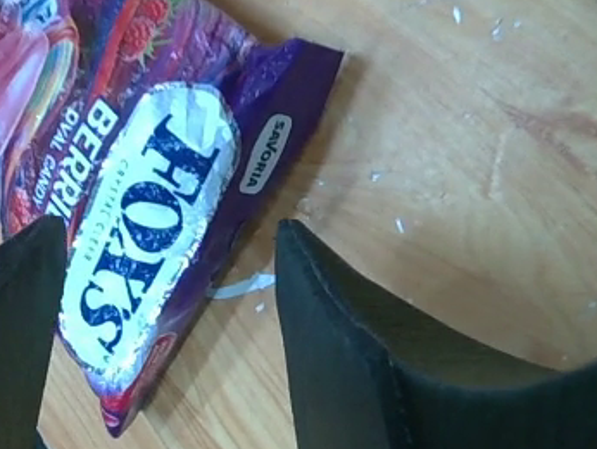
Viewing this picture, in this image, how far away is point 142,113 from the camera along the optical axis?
17.7 centimetres

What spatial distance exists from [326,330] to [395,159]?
9.1cm

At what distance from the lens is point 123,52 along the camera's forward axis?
0.596 feet

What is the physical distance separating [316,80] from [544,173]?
58 millimetres

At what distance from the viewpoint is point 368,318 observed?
0.306ft

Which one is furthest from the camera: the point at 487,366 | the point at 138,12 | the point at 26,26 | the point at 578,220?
the point at 26,26

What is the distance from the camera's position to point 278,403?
0.201 m

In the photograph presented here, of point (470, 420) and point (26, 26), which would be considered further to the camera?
point (26, 26)

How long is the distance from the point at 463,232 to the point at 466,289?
14 mm

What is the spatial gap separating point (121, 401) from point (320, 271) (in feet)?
0.388

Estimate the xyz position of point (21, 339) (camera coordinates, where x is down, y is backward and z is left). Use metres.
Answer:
(0.019, -0.109, 0.046)

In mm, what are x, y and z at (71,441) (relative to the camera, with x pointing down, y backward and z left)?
(80, -248, 84)

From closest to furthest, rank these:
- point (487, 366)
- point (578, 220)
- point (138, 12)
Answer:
1. point (487, 366)
2. point (578, 220)
3. point (138, 12)

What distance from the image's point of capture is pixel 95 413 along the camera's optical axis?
0.240m

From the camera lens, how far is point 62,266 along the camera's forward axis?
0.468 ft

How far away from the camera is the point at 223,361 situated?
0.210 meters

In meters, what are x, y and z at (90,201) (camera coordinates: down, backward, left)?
(-0.006, -0.188, 0.060)

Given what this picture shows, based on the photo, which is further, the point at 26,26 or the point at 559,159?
the point at 26,26

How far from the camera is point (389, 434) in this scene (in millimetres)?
68

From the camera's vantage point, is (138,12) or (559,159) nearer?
(559,159)

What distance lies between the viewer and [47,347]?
12.8cm

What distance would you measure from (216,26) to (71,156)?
0.188 feet

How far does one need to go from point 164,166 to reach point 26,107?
0.059 metres
